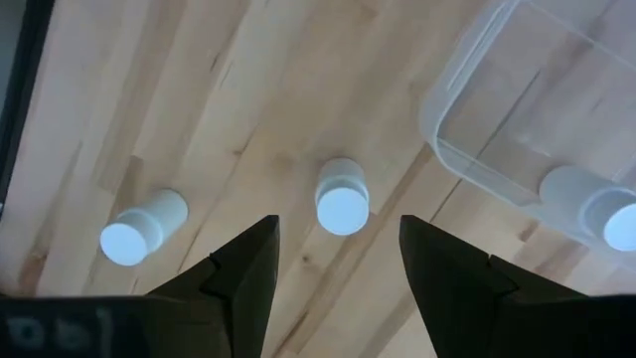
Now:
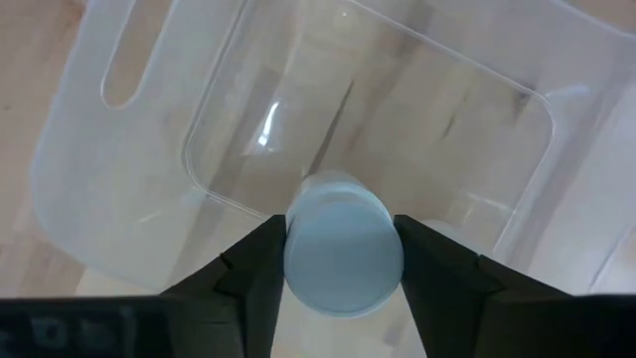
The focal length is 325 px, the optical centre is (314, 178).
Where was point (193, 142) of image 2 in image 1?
[427, 104]
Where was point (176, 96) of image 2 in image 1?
[422, 73]
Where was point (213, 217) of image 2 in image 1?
[430, 152]
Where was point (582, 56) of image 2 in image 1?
out of view
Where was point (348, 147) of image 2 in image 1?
[526, 114]
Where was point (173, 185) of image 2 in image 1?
[409, 130]
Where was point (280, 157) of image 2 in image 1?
[481, 118]
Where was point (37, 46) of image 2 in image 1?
[339, 35]
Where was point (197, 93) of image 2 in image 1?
[435, 72]
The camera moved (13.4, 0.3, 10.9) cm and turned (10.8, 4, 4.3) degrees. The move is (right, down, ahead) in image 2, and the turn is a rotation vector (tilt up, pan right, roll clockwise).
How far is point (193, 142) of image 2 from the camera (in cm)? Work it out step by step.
In image 1: (427, 104)
Lens distortion: small
Without the rotation = (427, 104) rotated by (-10.8, -4, -4.3) degrees = (396, 160)
Parallax in x = 396 - 193 = 203 px
Pixels from centre = 396 - 314 = 82 px
Depth = (focal length × move right - pixels from centre × move ahead) / parallax = (325 × 13.4 - 82 × 10.9) / 203 = (4355 - 893.8) / 203 = 3461.2 / 203 = 17.1 cm
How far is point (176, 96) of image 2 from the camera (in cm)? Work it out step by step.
In image 1: (422, 73)
Lens distortion: small
Without the rotation = (422, 73) rotated by (-10.8, -4, -4.3) degrees = (388, 132)
Parallax in x = 388 - 176 = 212 px
Pixels from centre = 388 - 314 = 74 px
Depth = (focal length × move right - pixels from centre × move ahead) / parallax = (325 × 13.4 - 74 × 10.9) / 212 = (4355 - 806.6) / 212 = 3548.4 / 212 = 16.7 cm
